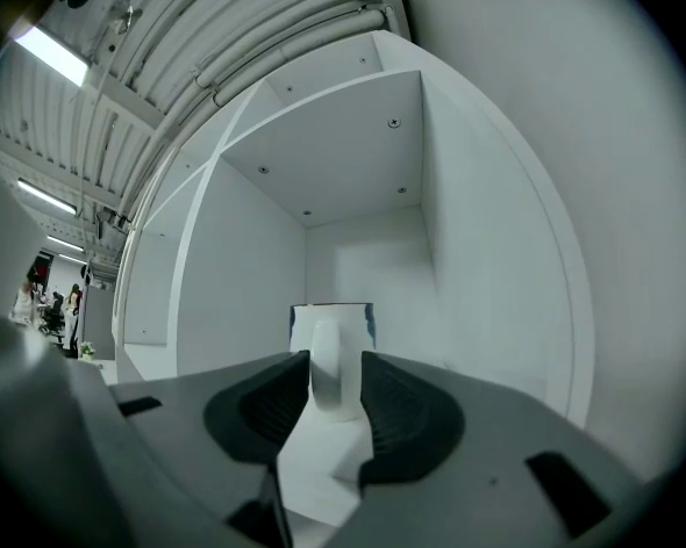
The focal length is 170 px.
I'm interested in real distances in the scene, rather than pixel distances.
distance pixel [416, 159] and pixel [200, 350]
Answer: I'd say 0.358 m.
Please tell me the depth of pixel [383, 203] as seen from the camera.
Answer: Maybe 0.316 m.
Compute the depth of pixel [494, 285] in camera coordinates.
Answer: 0.100 m from the camera.
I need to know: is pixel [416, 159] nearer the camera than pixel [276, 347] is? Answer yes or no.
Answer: Yes
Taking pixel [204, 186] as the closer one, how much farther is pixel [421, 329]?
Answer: Something like 0.110 m.
